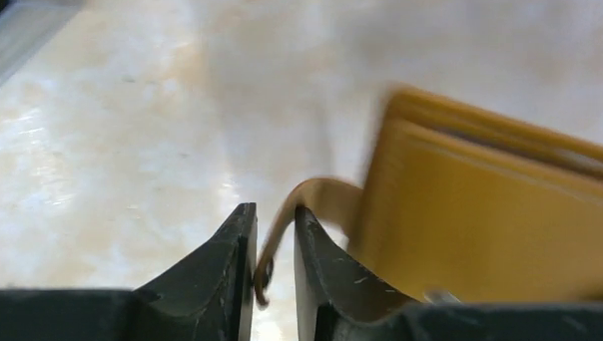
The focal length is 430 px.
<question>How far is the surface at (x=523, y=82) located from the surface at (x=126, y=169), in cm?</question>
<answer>21.3</answer>
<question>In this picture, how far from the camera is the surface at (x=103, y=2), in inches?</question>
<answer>7.4</answer>
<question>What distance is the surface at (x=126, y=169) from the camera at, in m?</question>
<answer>0.215</answer>
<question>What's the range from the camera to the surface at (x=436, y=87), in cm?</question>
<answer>22.8</answer>
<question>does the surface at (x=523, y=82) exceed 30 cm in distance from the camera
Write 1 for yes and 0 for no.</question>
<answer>0</answer>
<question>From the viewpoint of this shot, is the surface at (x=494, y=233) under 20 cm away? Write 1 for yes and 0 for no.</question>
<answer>1</answer>
